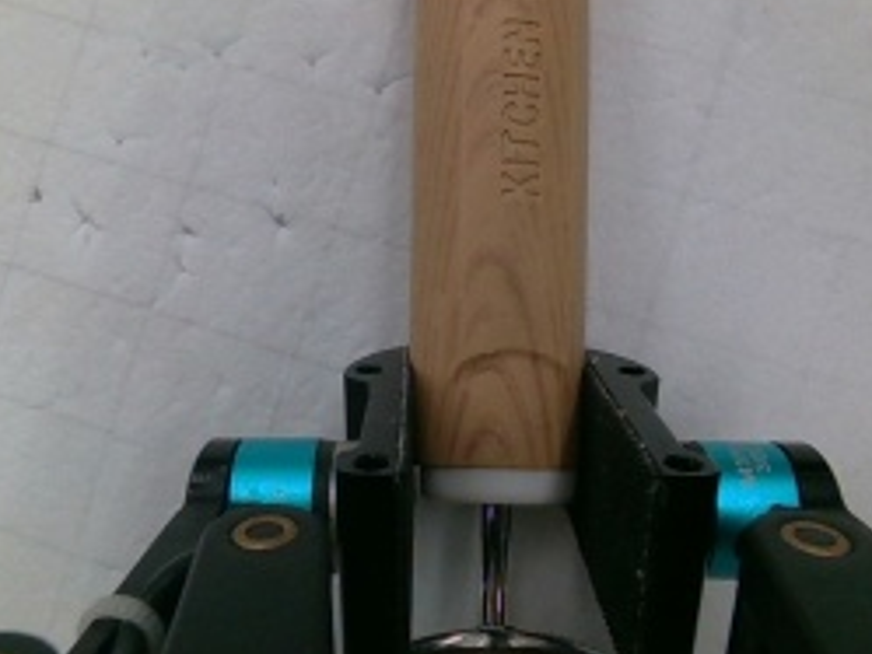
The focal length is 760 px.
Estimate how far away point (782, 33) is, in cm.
10.8
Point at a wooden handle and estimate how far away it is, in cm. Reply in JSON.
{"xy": [499, 36], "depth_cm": 8.2}
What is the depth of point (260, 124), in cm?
11.4
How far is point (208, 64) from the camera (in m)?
0.115
